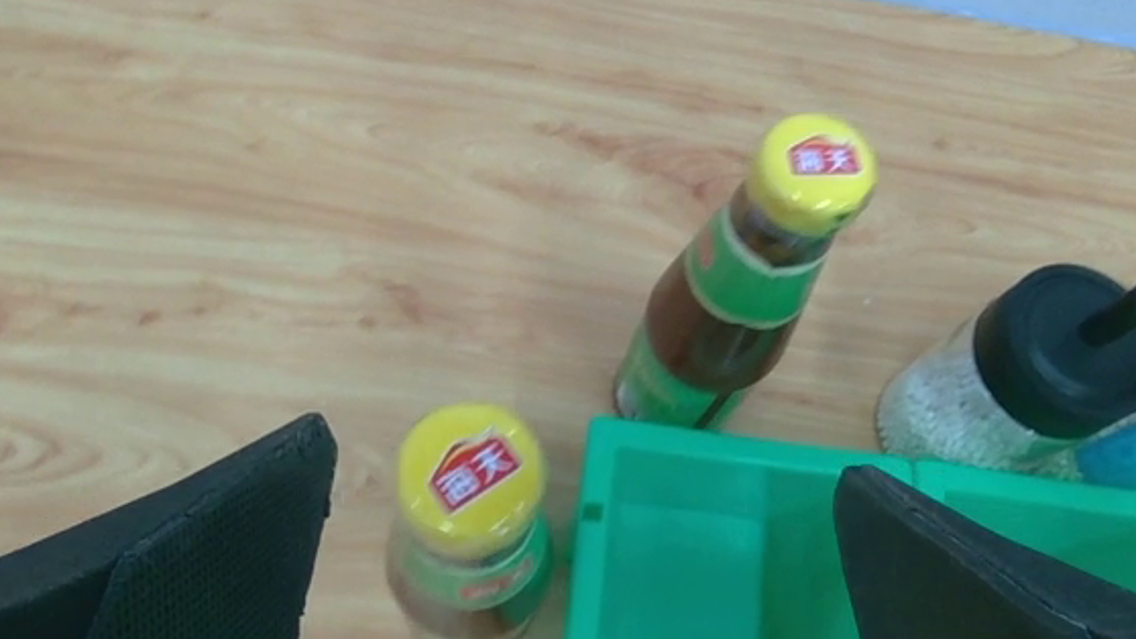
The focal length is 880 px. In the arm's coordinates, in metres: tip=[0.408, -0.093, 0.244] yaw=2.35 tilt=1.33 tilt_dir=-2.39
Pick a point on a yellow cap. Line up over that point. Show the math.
Yellow cap: pixel (471, 462)
Spot straight below the gripper: (532, 611)
Error right in the image ≈ -0.019 m
Error up in the image ≈ 0.015 m
Image right, in the arm's axes = (cos(yaw), sin(yaw)) = (cos(2.35), sin(2.35)) = (-0.703, 0.711)
Image up, in the arm's axes = (-sin(yaw), cos(yaw)) = (-0.711, -0.703)
Move = error right * image right + error up * image up = -0.019 * (-0.703, 0.711) + 0.015 * (-0.711, -0.703) = (0.003, -0.024) m
Target = tip + move = (0.408, -0.093) + (0.003, -0.024) = (0.411, -0.117) m
Distance to move = sqrt(0.003^2 + (-0.024)^2) = 0.024 m
Already lined up (within 0.02 m)? 0.024 >= 0.02, so no
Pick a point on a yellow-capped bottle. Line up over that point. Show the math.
Yellow-capped bottle: pixel (733, 285)
Spot straight below the gripper: (532, 611)
Error right in the image ≈ 0.053 m
Error up in the image ≈ 0.091 m
Image right, in the arm's axes = (cos(yaw), sin(yaw)) = (cos(2.35), sin(2.35)) = (-0.703, 0.711)
Image up, in the arm's axes = (-sin(yaw), cos(yaw)) = (-0.711, -0.703)
Move = error right * image right + error up * image up = 0.053 * (-0.703, 0.711) + 0.091 * (-0.711, -0.703) = (-0.102, -0.026) m
Target = tip + move = (0.408, -0.093) + (-0.102, -0.026) = (0.306, -0.119) m
Distance to move = sqrt((-0.102)^2 + (-0.026)^2) = 0.105 m
Already lined up (within 0.02 m)? 0.105 >= 0.02, so no
